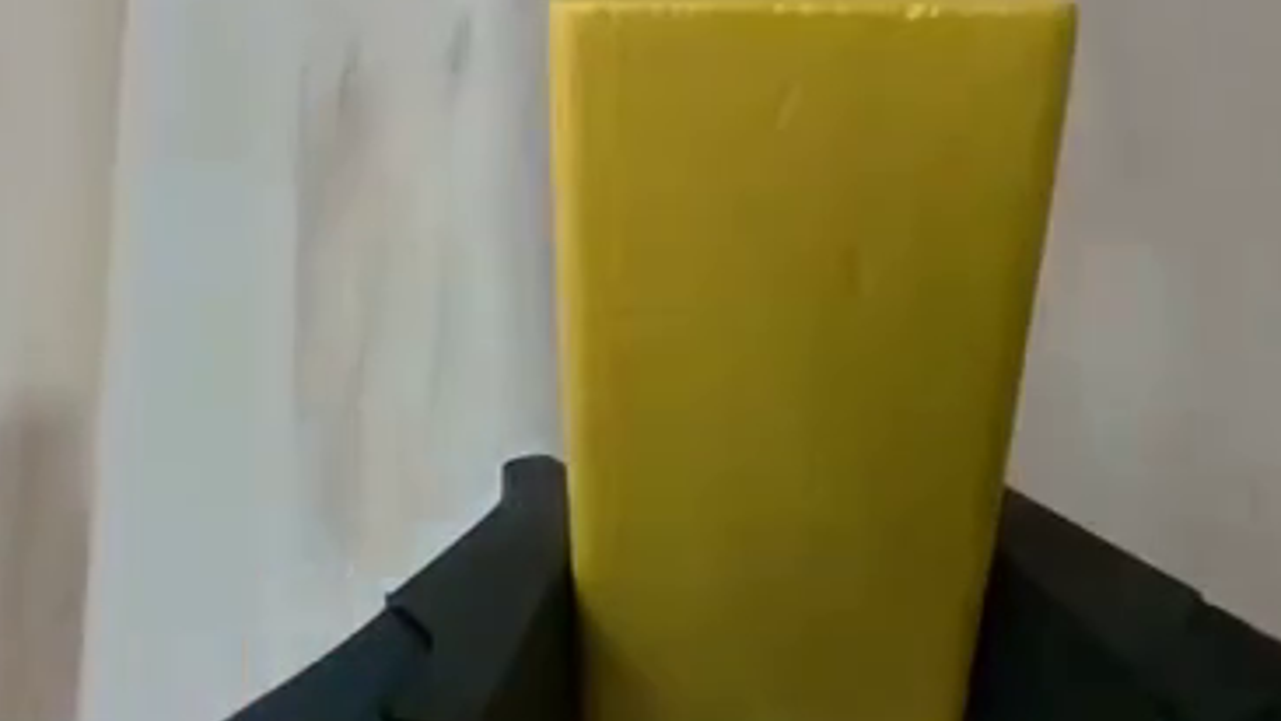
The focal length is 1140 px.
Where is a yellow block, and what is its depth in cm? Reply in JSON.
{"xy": [810, 68], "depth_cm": 6.0}
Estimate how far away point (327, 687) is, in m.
0.064
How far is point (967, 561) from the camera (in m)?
0.073
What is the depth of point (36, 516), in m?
0.230
